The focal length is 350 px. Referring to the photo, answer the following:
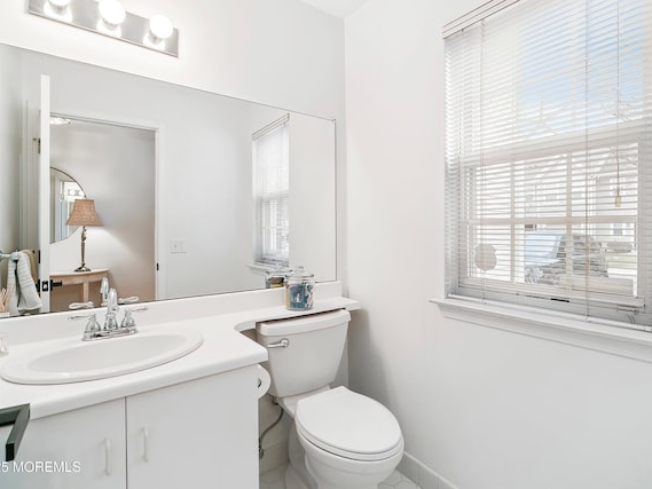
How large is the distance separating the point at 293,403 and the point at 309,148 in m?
1.32

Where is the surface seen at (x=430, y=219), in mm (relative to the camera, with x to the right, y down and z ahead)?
(470, -114, 1554)

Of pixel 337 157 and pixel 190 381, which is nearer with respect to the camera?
pixel 190 381

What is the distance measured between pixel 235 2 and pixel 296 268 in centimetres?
134

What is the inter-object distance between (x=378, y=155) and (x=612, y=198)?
1.04 metres

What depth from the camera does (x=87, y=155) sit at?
139 cm

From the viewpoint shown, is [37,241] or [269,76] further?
[269,76]

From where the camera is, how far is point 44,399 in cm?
83

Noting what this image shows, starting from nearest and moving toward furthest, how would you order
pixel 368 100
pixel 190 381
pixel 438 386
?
1. pixel 190 381
2. pixel 438 386
3. pixel 368 100

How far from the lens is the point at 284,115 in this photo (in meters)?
1.85

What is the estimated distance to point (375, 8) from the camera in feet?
5.98

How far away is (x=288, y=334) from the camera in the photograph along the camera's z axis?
1543 millimetres

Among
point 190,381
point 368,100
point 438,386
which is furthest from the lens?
point 368,100

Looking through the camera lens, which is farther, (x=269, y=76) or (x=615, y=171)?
(x=269, y=76)

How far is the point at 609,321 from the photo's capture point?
3.41 ft

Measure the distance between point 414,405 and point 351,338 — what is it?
521mm

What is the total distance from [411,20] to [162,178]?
136 centimetres

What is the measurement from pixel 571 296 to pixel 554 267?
4.2 inches

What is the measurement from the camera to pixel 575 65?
43.7 inches

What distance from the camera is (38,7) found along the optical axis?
1.29 metres

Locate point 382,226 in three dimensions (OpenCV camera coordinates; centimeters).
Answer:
(30, -10, 182)

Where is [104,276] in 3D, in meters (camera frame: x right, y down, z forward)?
(-0.89, 0.13, 1.42)

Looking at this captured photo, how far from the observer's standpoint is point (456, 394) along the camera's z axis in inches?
57.6
